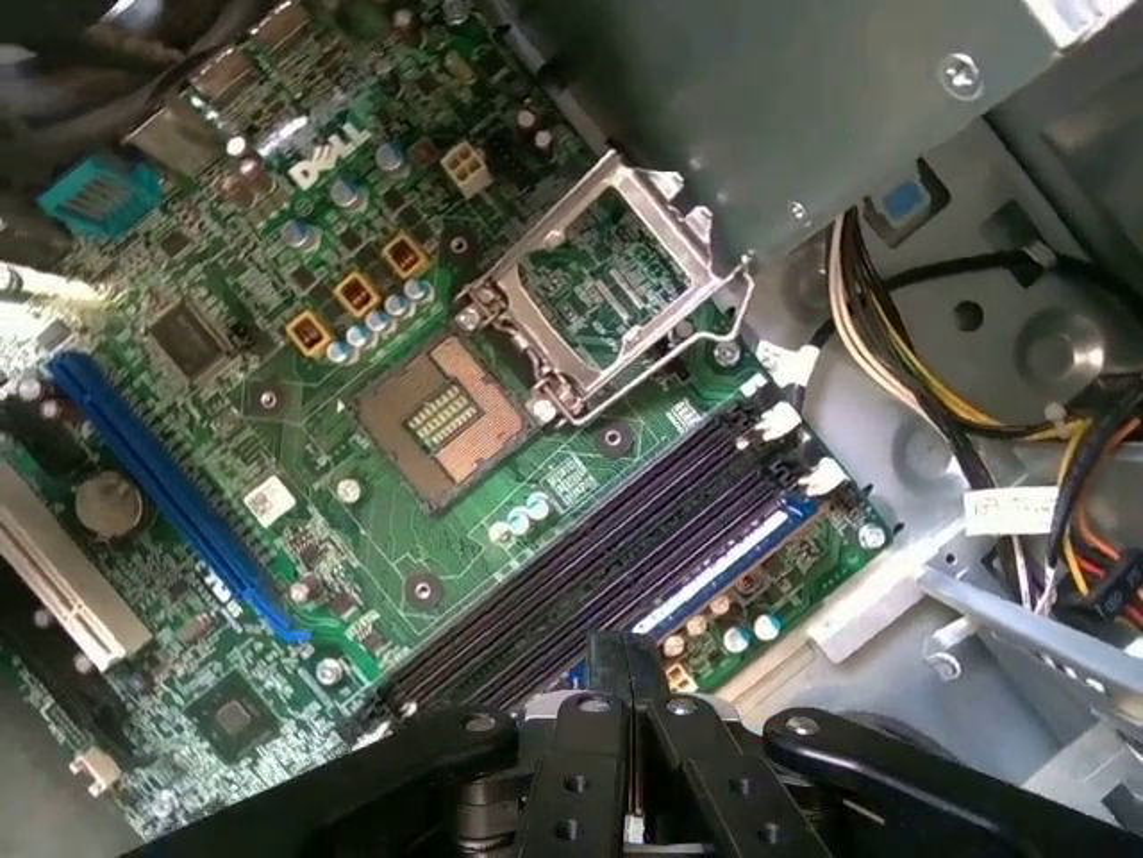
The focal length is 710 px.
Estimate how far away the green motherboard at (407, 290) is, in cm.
21.8
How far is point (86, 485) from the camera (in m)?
0.209
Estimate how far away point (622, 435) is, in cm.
21.5
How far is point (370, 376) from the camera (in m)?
0.214
